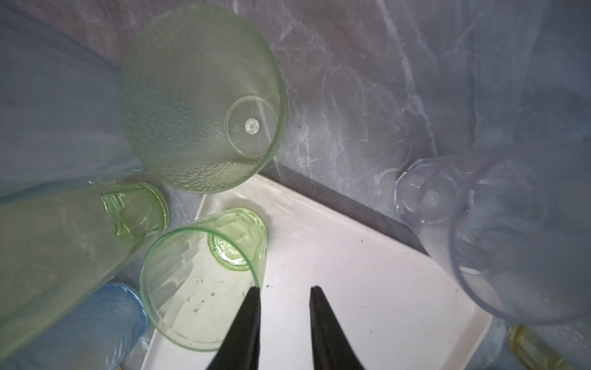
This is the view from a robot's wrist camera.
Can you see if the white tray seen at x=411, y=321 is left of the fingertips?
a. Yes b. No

b

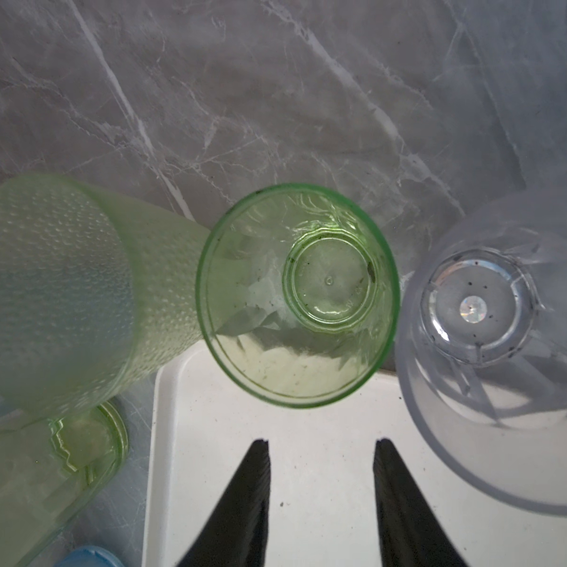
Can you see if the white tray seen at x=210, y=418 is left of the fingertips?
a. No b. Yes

b

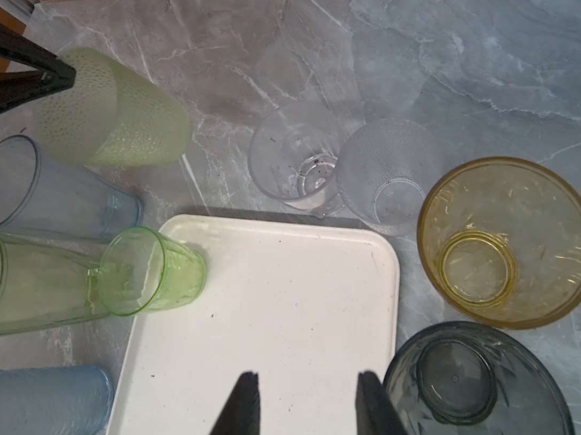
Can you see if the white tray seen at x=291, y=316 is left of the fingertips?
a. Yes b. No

a

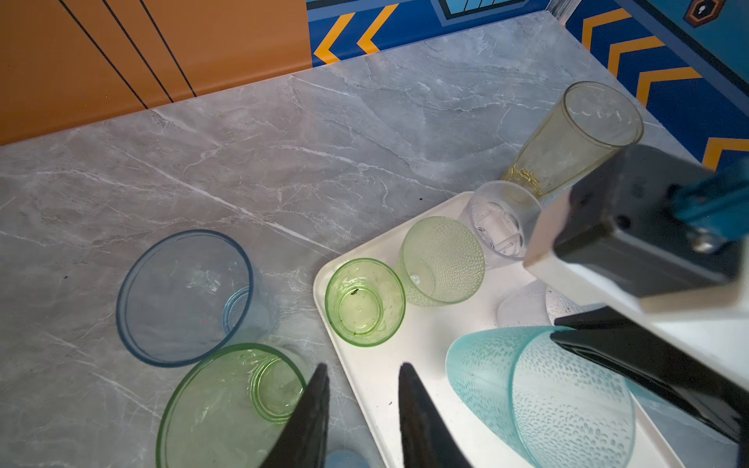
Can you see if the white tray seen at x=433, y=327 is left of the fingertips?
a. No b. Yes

a

